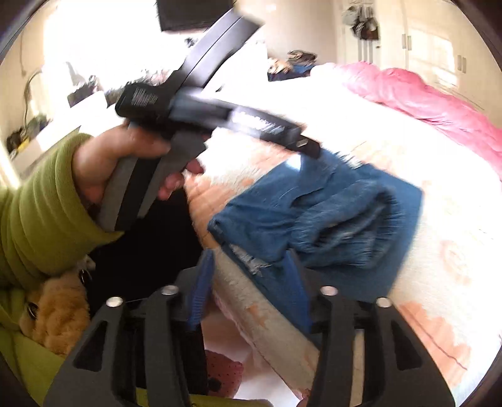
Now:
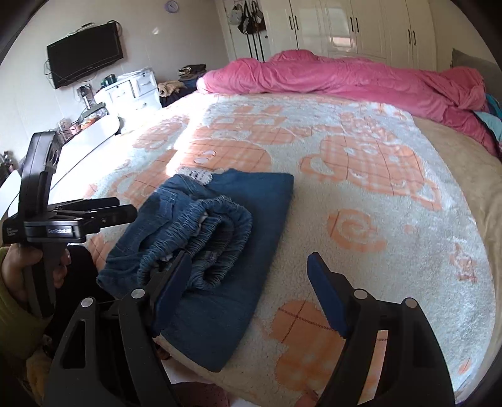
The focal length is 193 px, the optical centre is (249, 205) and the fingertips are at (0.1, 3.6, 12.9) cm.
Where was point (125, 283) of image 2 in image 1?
[261, 237]
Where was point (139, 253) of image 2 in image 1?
[293, 210]
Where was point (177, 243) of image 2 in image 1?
[350, 213]
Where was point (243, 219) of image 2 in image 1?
[395, 214]
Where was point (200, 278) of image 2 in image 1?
[366, 255]
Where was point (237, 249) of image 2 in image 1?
[389, 239]
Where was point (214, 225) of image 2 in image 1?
[380, 210]
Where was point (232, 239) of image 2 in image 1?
[380, 229]
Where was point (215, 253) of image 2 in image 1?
[373, 235]
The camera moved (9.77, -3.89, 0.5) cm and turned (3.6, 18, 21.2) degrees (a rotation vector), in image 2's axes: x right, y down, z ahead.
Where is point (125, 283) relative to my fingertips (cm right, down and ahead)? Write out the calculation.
Match in image 1: (261, 237)
Lens distortion: too large to triangulate
Estimated depth ≈ 15.5 cm
Right of the camera ≈ -12.6 cm
Down from the camera ≈ 7.9 cm
Offset = (right, down, depth) − fingertips = (-12.6, 7.9, 15.5) − (0.1, 3.6, 12.9) = (-12.7, 4.3, 2.6) cm
Would closing now pinch that exact spot? no
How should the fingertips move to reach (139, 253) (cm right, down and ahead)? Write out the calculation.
Match in image 1: (293, 210)
Lens distortion: too large to triangulate
Estimated depth ≈ 17.4 cm
Right of the camera ≈ -11.5 cm
Down from the camera ≈ 5.0 cm
Offset = (right, down, depth) − fingertips = (-11.5, 5.0, 17.4) − (0.1, 3.6, 12.9) = (-11.6, 1.4, 4.5) cm
Would closing now pinch that exact spot? no
